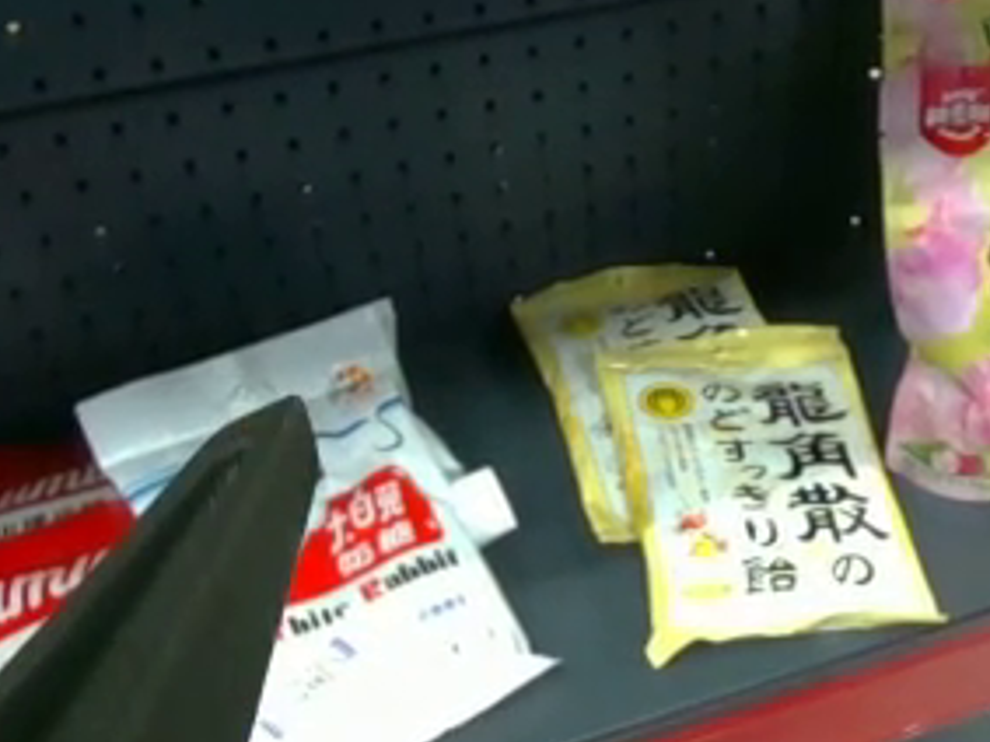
The real-world width of the snack bags is close to 12 cm.
The distance from the camera to the snack bags is 53 cm.
